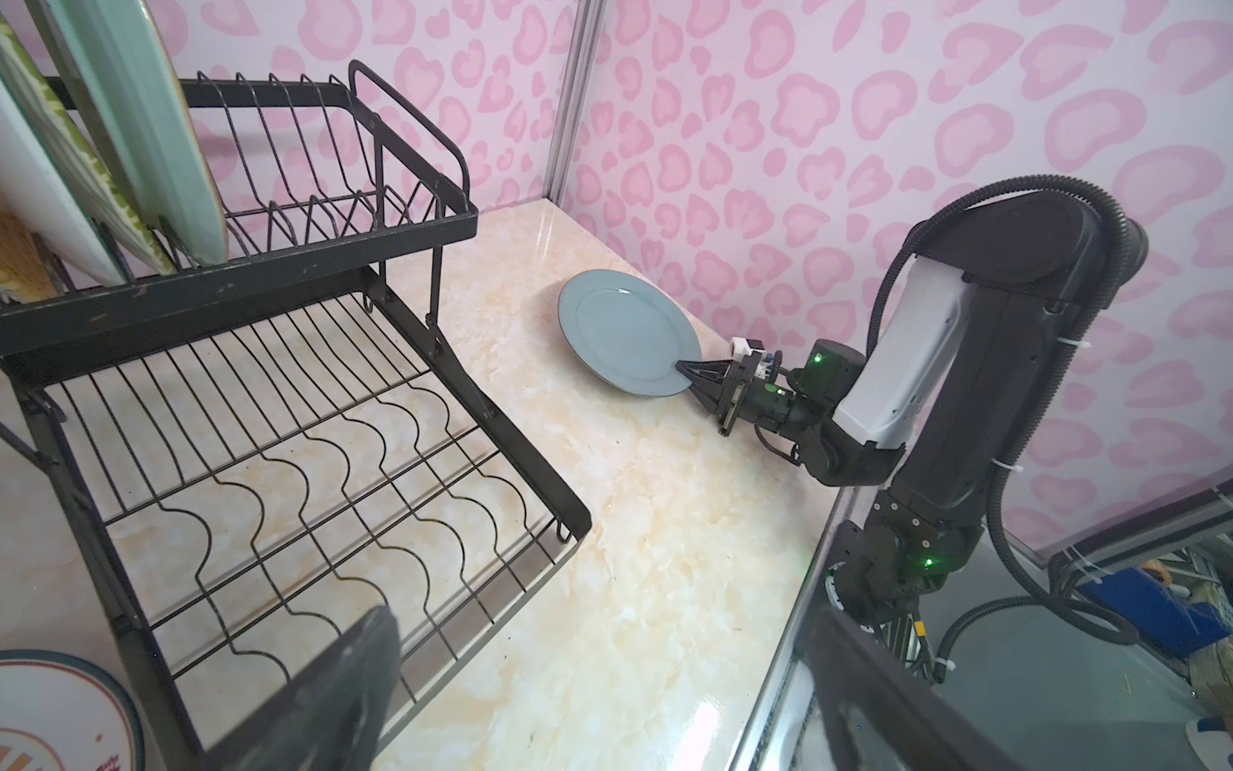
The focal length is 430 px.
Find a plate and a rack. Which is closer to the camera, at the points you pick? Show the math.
Plate: at (627, 330), depth ≈ 66.4 cm
Rack: at (276, 451), depth ≈ 41.0 cm
Depths: 41.0 < 66.4
Answer: rack
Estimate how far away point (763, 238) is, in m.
0.706
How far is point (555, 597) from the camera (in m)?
0.404
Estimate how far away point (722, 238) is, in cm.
74.7
